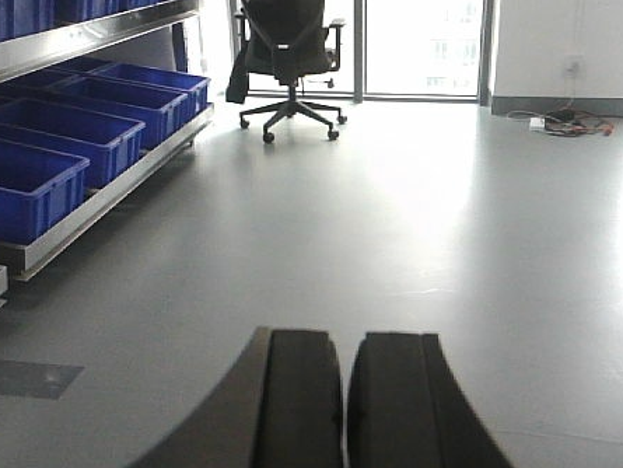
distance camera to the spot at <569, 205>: 109.8 in.
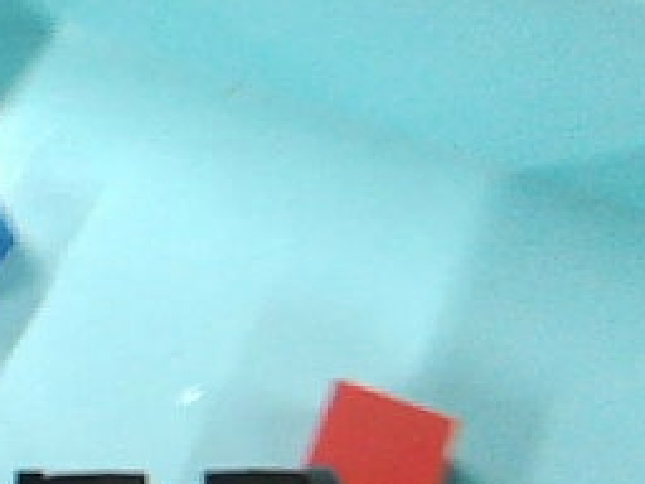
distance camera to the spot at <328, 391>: 15.6 in.
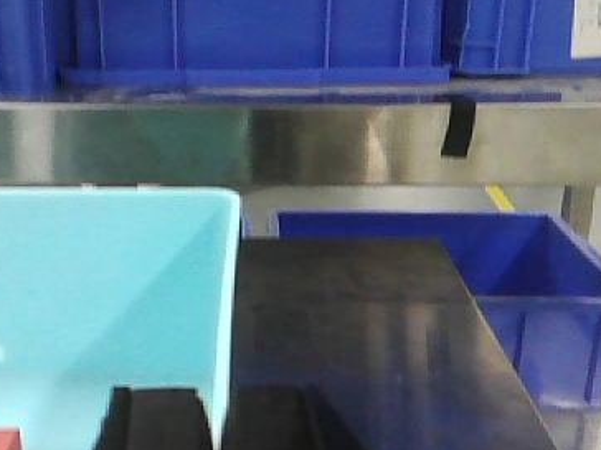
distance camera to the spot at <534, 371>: 44.3 in.
